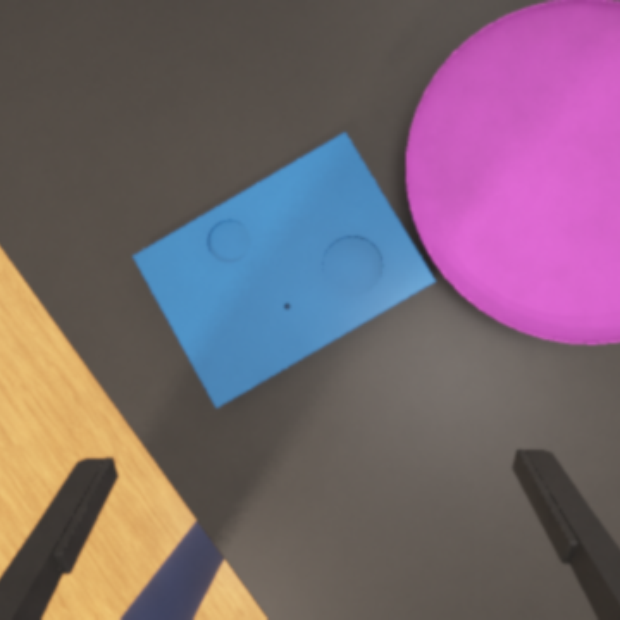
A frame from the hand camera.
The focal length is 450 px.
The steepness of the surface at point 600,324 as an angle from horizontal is 23 degrees.
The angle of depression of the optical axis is 85 degrees.
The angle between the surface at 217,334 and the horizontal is 0 degrees.
